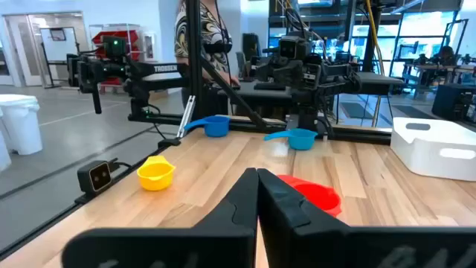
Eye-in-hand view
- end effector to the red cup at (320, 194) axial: 9 inches.
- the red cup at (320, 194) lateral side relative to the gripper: Right.
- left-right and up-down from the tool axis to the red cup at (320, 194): Right: 5 inches, down: 7 inches.
